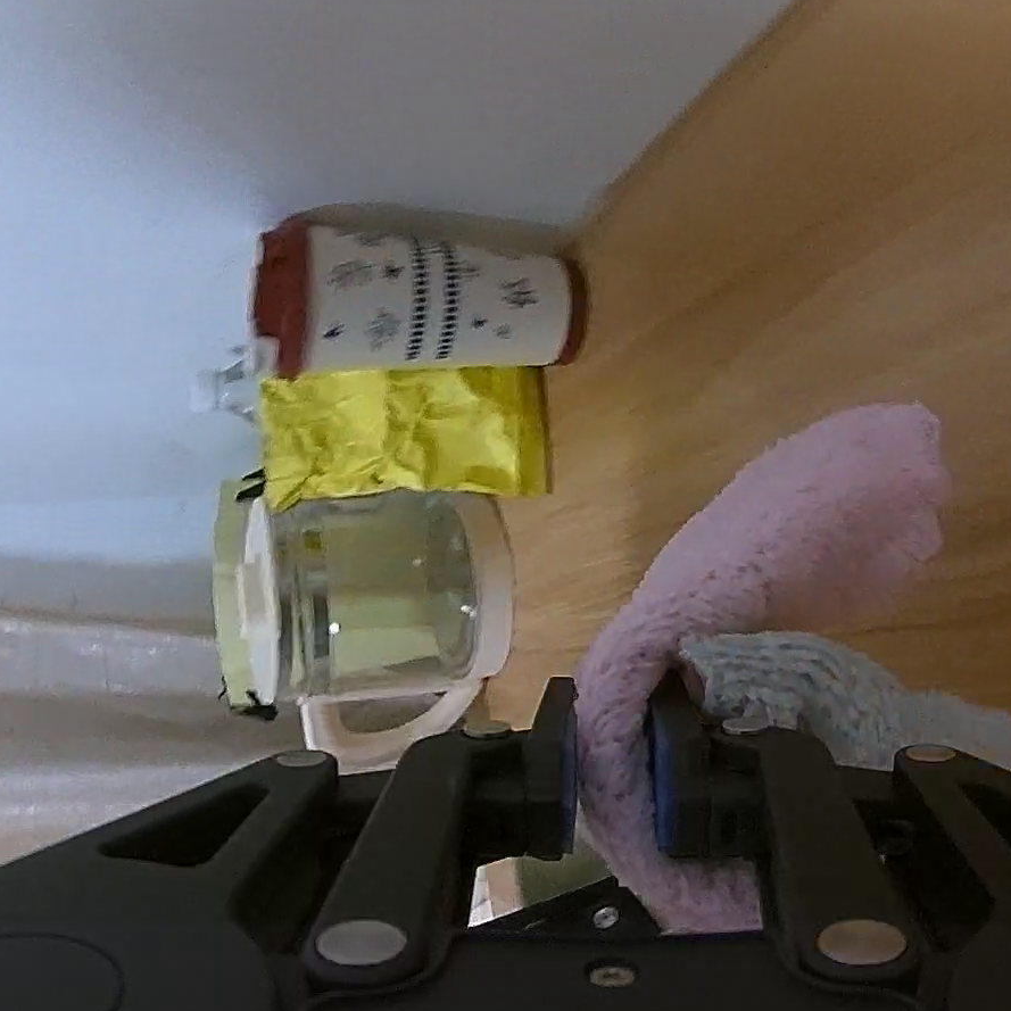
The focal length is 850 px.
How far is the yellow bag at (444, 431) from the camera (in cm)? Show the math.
Real size ≈ 18.6 cm
Edges: (262, 443), (544, 426)
Apparent size = √((544 - 262)² + (443 - 426)²) = 283 px
Distance = focal length × real size / apparent size = 850 × 18.6 / 283 = 55.9 cm
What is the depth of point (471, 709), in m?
0.71
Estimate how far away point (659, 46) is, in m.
0.34
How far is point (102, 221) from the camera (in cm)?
39.4
